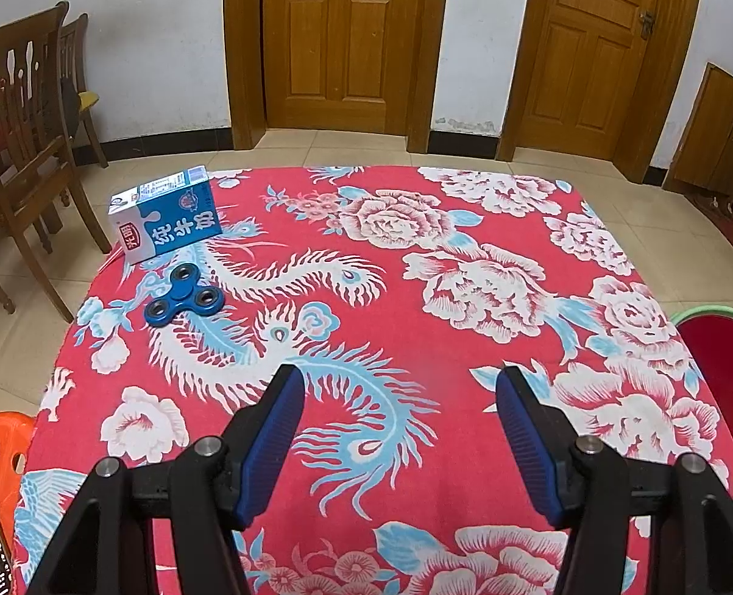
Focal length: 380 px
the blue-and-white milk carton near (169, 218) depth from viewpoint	13in
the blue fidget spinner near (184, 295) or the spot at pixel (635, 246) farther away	The spot at pixel (635, 246)
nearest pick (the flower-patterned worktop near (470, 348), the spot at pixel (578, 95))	The flower-patterned worktop near (470, 348)
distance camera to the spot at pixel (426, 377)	10in
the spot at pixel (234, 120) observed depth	65in
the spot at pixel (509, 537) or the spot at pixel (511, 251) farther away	The spot at pixel (511, 251)
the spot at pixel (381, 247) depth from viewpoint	14in
